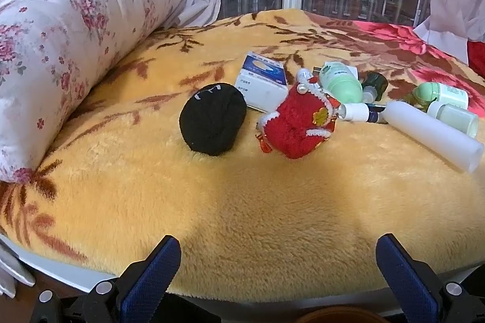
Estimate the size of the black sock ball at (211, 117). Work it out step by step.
True span ≈ 5.7 cm
Edges: (197, 152), (226, 83)
Span in pixels = √((226 − 197)² + (152 − 83)²) = 75 px
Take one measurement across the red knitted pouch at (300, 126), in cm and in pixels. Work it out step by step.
True span ≈ 4.4 cm
Edges: (279, 105), (318, 145)
Span in pixels = √((318 − 279)² + (145 − 105)²) = 56 px
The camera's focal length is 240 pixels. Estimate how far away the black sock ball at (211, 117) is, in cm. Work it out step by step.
Depth = focal length × true span / span in pixels = 240 × 5.7 / 75 = 18.2 cm
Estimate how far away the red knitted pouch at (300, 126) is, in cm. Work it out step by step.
Depth = focal length × true span / span in pixels = 240 × 4.4 / 56 = 18.9 cm
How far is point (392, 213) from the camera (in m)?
0.15
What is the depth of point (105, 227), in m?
0.14
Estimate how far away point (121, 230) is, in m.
0.14
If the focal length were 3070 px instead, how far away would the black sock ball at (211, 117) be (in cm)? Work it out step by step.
Depth = focal length × true span / span in pixels = 3070 × 5.7 / 75 = 233.3 cm
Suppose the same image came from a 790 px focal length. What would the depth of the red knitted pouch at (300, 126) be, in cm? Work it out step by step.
Depth = focal length × true span / span in pixels = 790 × 4.4 / 56 = 62.1 cm
